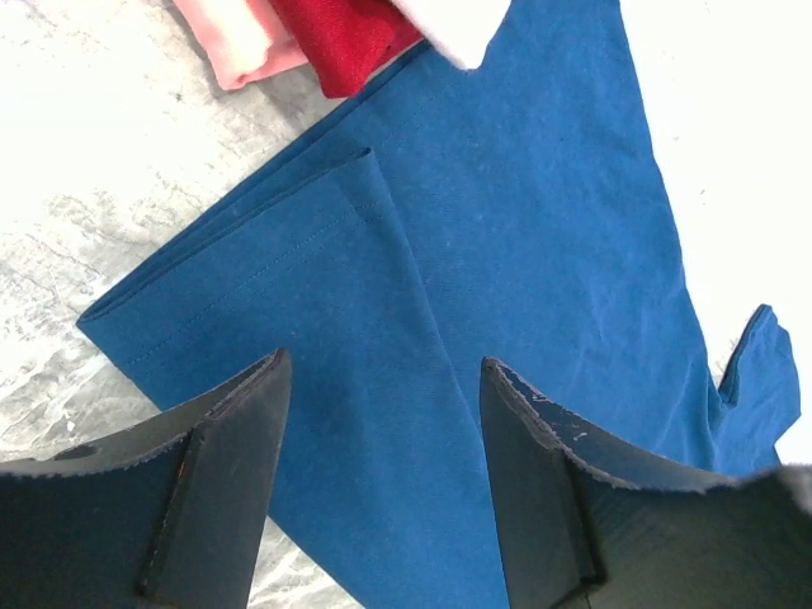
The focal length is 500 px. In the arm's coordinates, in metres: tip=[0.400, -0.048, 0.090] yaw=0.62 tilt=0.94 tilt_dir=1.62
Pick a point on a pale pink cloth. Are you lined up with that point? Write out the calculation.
Pale pink cloth: pixel (249, 47)
Spot straight below the gripper: (289, 330)
Offset right in the image ≈ -0.022 m
Offset up in the image ≈ 0.100 m
Image right, in the arm's axes = (cos(yaw), sin(yaw)) = (cos(0.62), sin(0.62)) = (0.814, 0.581)
Image up, in the arm's axes = (-sin(yaw), cos(yaw)) = (-0.581, 0.814)
Move = offset right × image right + offset up × image up = -0.022 × (0.814, 0.581) + 0.100 × (-0.581, 0.814) = (-0.076, 0.069) m
Goal = tip + move = (0.400, -0.048) + (-0.076, 0.069) = (0.324, 0.021) m
Distance to move = √((-0.076)² + 0.069²) = 0.103 m
Lined up (within 0.02 m)? 0.103 ≥ 0.02, so no
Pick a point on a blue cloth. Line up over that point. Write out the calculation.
Blue cloth: pixel (466, 216)
Spot straight below the gripper: (289, 330)
Offset right in the image ≈ 0.093 m
Offset up in the image ≈ 0.050 m
Image right, in the arm's axes = (cos(yaw), sin(yaw)) = (cos(0.62), sin(0.62)) = (0.814, 0.581)
Image up, in the arm's axes = (-sin(yaw), cos(yaw)) = (-0.581, 0.814)
Move = offset right × image right + offset up × image up = 0.093 × (0.814, 0.581) + 0.050 × (-0.581, 0.814) = (0.047, 0.095) m
Goal = tip + move = (0.400, -0.048) + (0.047, 0.095) = (0.447, 0.047) m
Distance to move = √(0.047² + 0.095²) = 0.106 m
Already lined up (within 0.02 m)? 0.106 ≥ 0.02, so no
